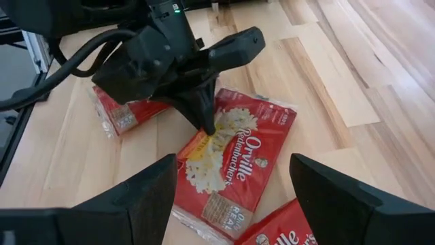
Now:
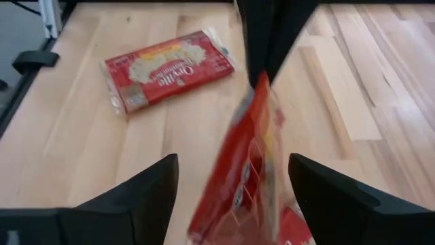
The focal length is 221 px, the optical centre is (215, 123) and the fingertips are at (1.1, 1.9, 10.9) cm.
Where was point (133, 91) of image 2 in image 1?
[122, 112]
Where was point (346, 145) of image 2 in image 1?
[343, 133]
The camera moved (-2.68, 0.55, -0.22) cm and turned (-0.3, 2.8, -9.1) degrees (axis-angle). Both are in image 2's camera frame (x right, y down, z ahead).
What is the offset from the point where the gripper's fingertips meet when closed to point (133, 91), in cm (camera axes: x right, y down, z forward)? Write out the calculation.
In image 1: (122, 112)
Lens distortion: small
Without the rotation = (122, 112) rotated by (0.3, -2.8, 9.1) degrees = (112, 95)
Parallax in x = 112 - 133 = -21 px
Pixels from centre = 112 - 215 = -103 px
Depth = (focal length · move right - pixels from centre · move ahead) / parallax = (221 · (-2.68) - (-103) · (-0.22)) / (-21) = (-592.28 - 22.66) / (-21) = -614.94 / (-21) = 29.3 cm
Right of the camera = (x - centre x) · depth / focal length = (133 - 215) · 29.3 / 221 = -10.9 cm
Down from the camera = (y - centre y) · depth / focal length = (91 - 123) · 29.3 / 221 = -4.2 cm
Offset = (right, down, depth) - fingertips = (-10.9, -4.2, 29.3) - (1.1, 1.9, 10.9) = (-12.0, -6.1, 18.4) cm
Would the fingertips close on that exact spot? no
